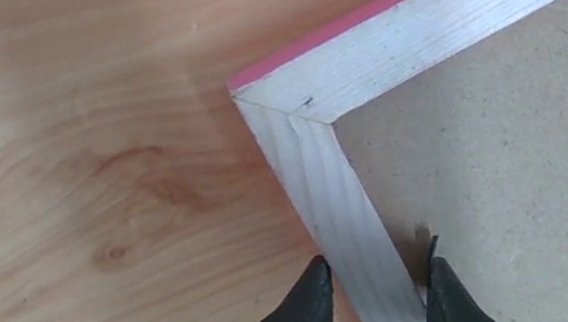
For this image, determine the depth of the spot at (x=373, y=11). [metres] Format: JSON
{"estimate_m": 0.138}
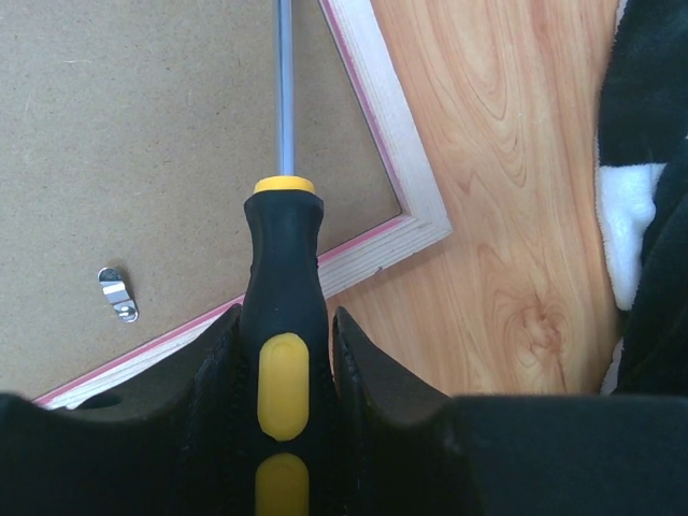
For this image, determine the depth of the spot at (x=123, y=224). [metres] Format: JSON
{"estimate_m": 0.160}
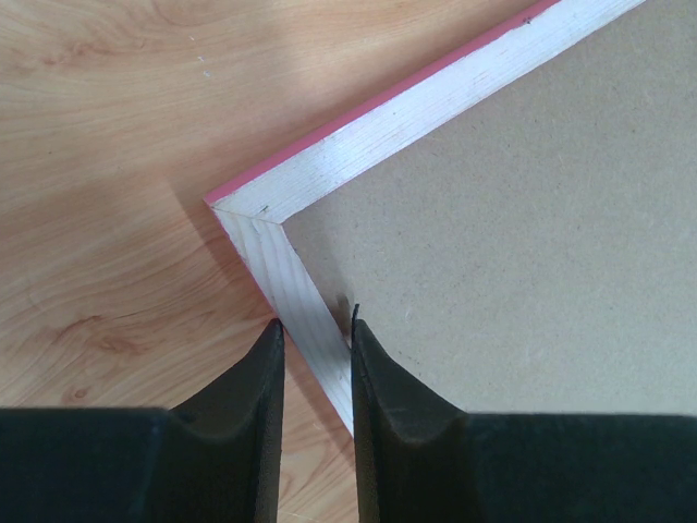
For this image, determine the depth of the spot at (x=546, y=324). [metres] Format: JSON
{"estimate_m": 0.193}
